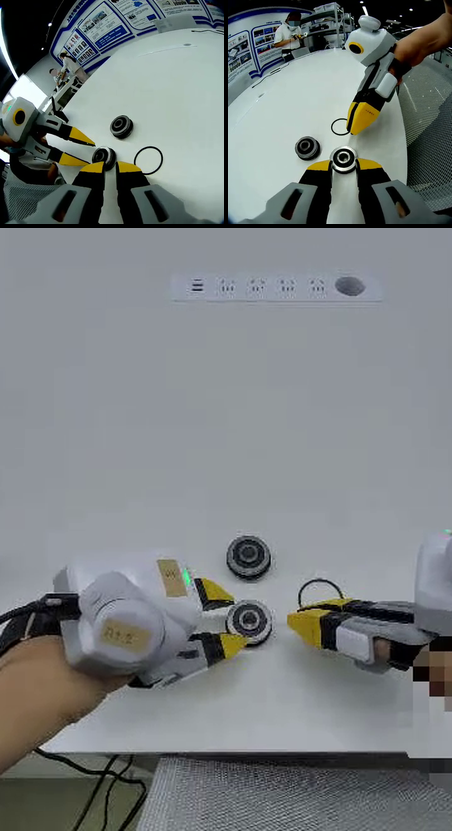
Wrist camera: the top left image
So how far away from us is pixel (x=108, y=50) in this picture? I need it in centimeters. 225.4
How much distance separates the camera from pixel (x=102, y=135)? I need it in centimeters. 21.5
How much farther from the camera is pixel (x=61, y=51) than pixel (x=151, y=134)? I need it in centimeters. 272.3
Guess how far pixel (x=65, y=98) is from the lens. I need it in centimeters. 218.2
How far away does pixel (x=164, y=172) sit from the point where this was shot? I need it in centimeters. 9.6
